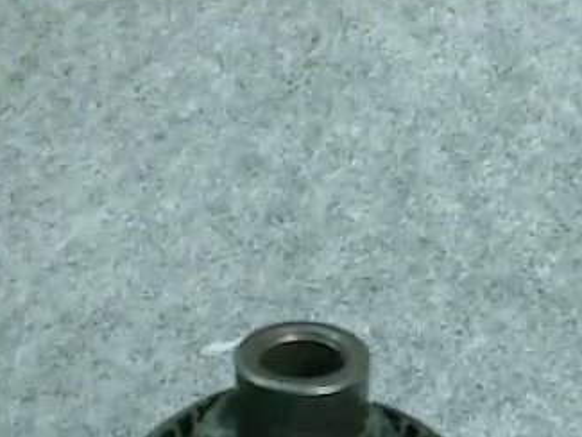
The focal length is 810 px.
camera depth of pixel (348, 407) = 11 centimeters
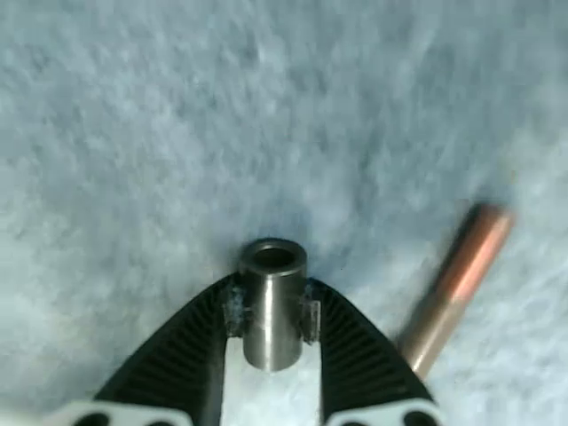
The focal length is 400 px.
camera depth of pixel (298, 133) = 12 centimeters
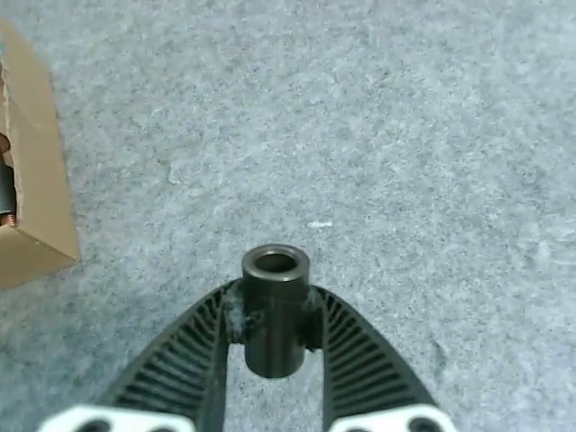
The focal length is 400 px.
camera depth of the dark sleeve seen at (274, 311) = 11 centimeters
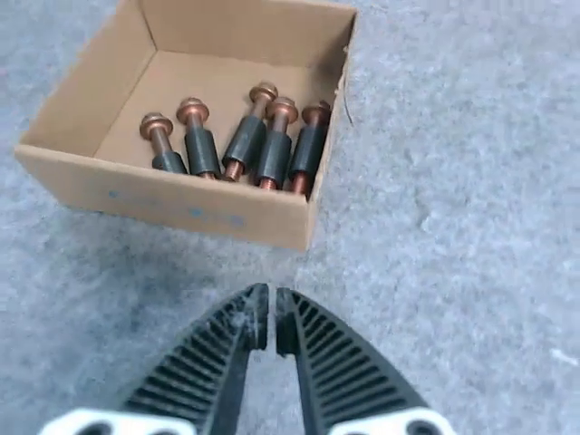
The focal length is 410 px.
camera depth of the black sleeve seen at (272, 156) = 24 centimeters
